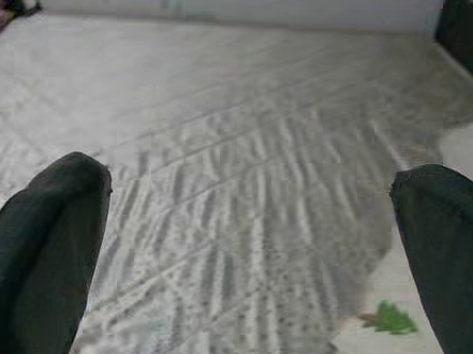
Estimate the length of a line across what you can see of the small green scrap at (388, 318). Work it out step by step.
Actual size: about 2.8 cm
Endpoints: (386, 331), (391, 303)
Size in the image = sqrt((391 - 386)^2 + (331 - 303)^2) = 28 px
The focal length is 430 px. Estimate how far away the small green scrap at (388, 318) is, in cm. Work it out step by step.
Distance = focal length * actual size / size in the image = 430 * 2.8 / 28 = 43.0 cm
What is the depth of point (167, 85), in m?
0.990
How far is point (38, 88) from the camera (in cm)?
95.6
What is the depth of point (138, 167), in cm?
74.4
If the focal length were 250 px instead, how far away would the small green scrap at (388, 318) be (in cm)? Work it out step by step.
Distance = focal length * actual size / size in the image = 250 * 2.8 / 28 = 25.0 cm
